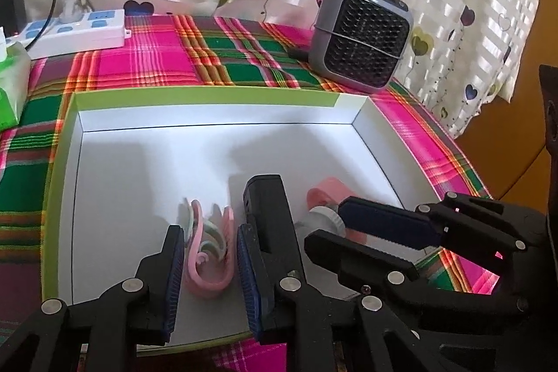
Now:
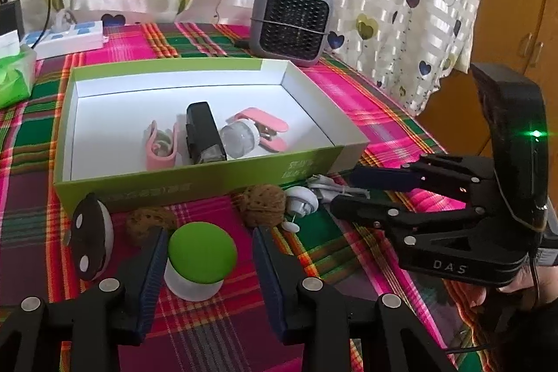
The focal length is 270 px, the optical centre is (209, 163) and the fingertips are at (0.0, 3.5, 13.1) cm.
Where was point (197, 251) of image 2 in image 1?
out of view
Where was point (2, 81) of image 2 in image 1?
out of view
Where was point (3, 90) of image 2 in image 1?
out of view
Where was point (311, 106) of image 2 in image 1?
[388, 160]
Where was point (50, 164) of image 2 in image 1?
[40, 253]
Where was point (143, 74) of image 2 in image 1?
[178, 106]
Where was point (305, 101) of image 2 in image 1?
[380, 152]
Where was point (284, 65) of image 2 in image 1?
[362, 102]
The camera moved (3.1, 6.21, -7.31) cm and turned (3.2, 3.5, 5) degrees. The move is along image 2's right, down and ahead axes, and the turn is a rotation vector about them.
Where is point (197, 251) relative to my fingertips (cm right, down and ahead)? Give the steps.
Match in image 1: out of view, so can't triangulate
Depth by eye: about 12.3 cm
Right of the camera: about -0.6 cm
Down from the camera: about 4.2 cm
Offset = (right, down, depth) - fingertips = (-0.6, 4.2, 12.3) - (0.0, 3.5, 13.1) = (-0.6, 0.7, -0.8) cm
Is that point where the fingertips would close? yes
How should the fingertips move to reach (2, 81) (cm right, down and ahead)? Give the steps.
Match in image 1: out of view, so can't triangulate
Depth by eye: about 20.7 cm
Right of the camera: about -21.2 cm
Down from the camera: about -8.5 cm
Offset = (right, down, depth) - fingertips = (-21.2, -8.5, 20.7) - (0.0, 3.5, 13.1) = (-21.2, -12.0, 7.6) cm
Is that point where the fingertips would close? no
